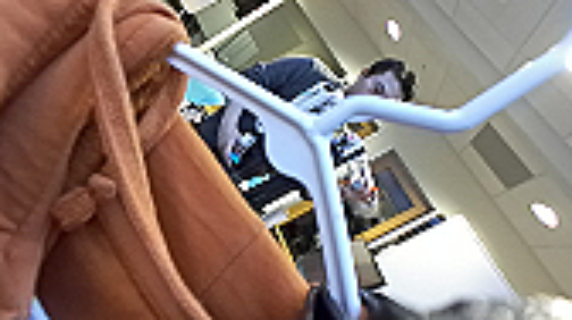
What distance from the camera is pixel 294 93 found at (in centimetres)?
107.7

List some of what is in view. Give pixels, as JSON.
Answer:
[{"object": "garment", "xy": [110, 195]}, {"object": "hanger", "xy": [308, 148]}]

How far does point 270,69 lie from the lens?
109.1 centimetres
